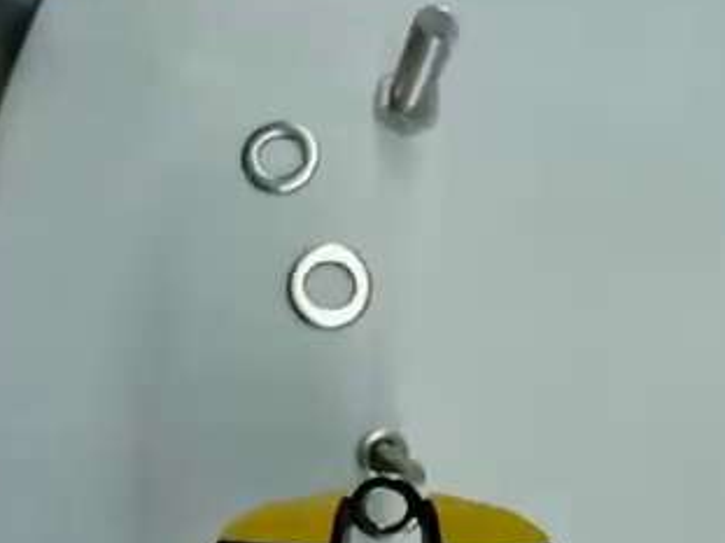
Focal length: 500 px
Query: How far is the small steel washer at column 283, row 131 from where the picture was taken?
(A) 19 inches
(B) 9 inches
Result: B
